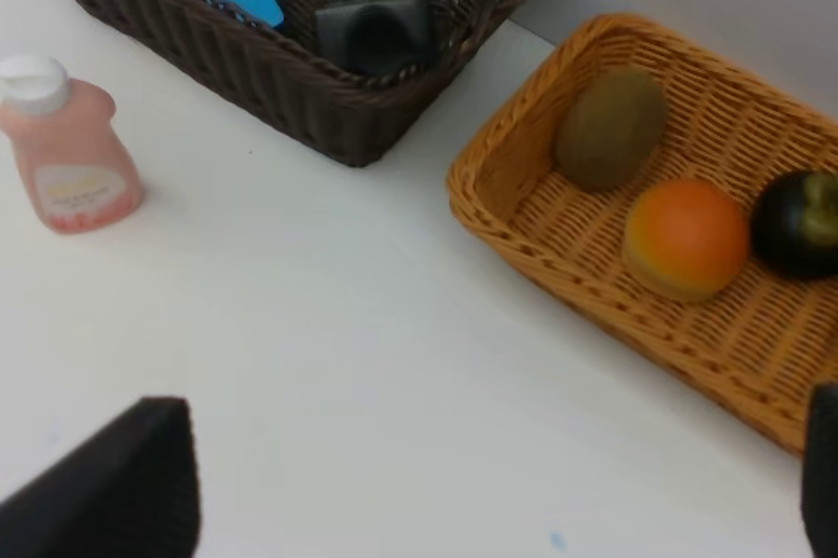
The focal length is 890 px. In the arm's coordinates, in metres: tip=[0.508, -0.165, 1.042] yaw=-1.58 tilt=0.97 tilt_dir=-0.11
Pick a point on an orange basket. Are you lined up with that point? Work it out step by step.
Orange basket: pixel (754, 347)
Going straight down, the gripper lands: below the picture
Gap right in the picture ≈ 0.196 m
Gap up in the picture ≈ 0.161 m
Picture right, in the arm's axes = (cos(yaw), sin(yaw)) = (cos(-1.58), sin(-1.58)) = (-0.009, -1.000)
Picture up, in the arm's axes = (-sin(yaw), cos(yaw)) = (1.000, -0.009)
Move = gap right × picture right + gap up × picture up = 0.196 × (-0.009, -1.000) + 0.161 × (1.000, -0.009) = (0.159, -0.197) m
Goal = tip + move = (0.508, -0.165) + (0.159, -0.197) = (0.667, -0.362) m
Distance to move = √(0.159² + (-0.197)²) = 0.253 m
Lined up (within 0.02 m)? 0.253 ≥ 0.02, so no
